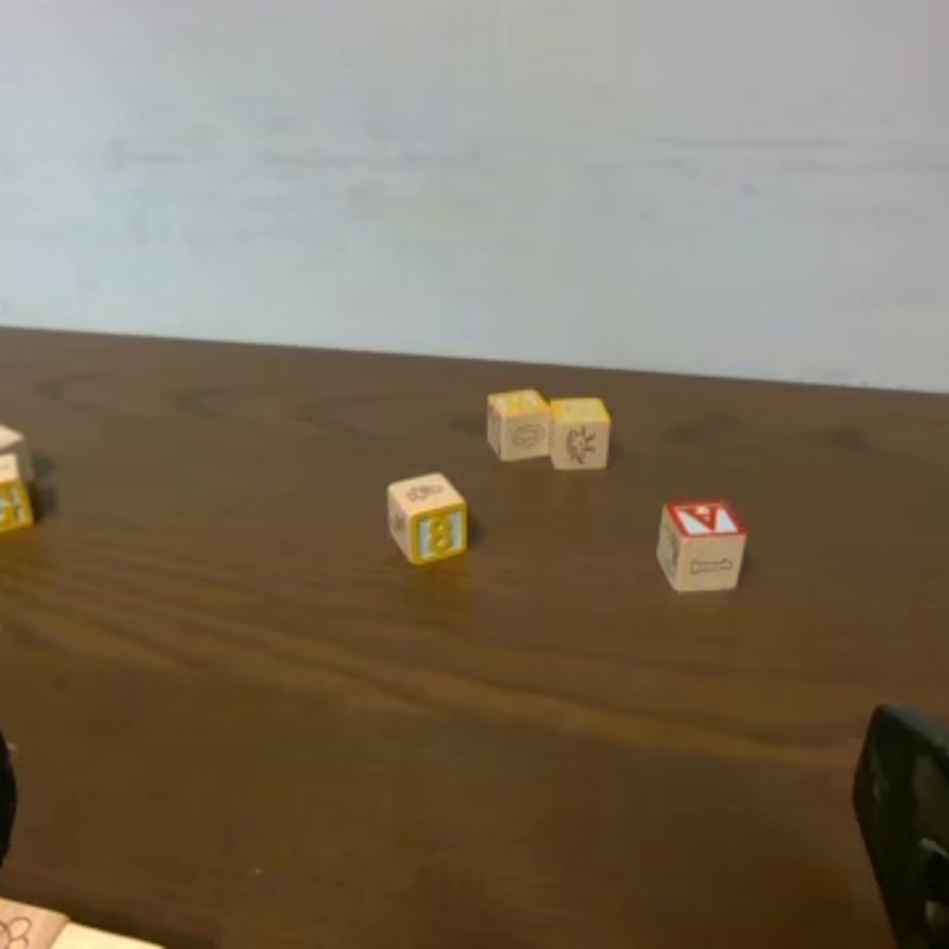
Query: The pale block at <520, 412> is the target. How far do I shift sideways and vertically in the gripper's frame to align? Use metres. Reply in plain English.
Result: The sideways and vertical offset from the gripper's axis to the pale block at <520, 412> is 0.056 meters to the right and 0.099 meters down.
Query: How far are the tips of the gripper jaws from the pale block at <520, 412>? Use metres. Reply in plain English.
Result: The straight-line distance between the gripper tips and the pale block at <520, 412> is 0.399 meters.
